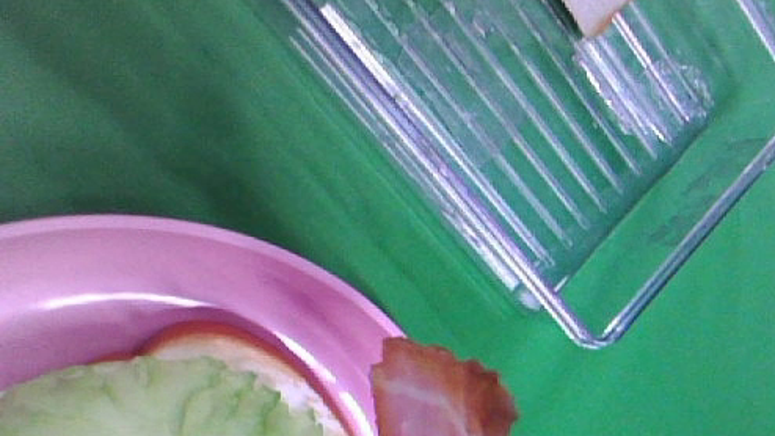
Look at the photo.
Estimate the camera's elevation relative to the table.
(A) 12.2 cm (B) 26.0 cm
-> B
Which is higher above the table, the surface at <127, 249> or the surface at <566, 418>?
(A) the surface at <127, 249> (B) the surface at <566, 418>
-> A
